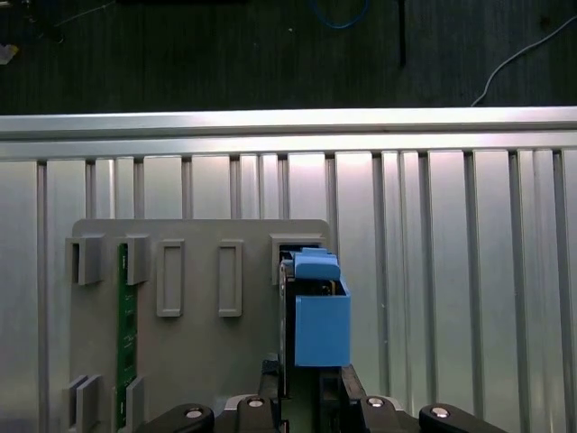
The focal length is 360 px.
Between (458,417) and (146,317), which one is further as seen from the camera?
(146,317)

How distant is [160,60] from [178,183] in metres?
1.021

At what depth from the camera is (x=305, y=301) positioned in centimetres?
12.1

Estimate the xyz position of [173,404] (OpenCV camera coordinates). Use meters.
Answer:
(-0.091, 0.145, 0.280)

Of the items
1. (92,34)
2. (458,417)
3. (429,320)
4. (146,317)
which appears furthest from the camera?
(92,34)

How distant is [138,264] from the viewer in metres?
0.266

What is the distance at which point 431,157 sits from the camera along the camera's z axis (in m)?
0.302

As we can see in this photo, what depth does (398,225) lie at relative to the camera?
0.300 m

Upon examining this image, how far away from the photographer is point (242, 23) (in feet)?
3.768

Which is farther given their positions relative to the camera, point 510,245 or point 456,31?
point 456,31

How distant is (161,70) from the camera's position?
1.133 metres

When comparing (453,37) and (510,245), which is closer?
(510,245)

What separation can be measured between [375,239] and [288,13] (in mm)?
1102

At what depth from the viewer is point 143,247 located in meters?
0.274

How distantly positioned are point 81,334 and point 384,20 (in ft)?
4.120

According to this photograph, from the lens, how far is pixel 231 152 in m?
0.295

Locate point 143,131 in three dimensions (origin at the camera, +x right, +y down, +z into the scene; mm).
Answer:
(-120, -74, 294)

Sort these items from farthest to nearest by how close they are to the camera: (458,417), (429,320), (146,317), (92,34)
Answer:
(92,34) > (429,320) > (146,317) > (458,417)

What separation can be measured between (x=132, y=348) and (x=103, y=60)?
3.768 ft

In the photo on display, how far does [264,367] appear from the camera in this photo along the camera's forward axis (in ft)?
0.457

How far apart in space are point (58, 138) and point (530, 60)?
55.95 inches

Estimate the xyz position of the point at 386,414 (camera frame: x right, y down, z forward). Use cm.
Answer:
(2.8, 5.5, 10.0)

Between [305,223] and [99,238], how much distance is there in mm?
161
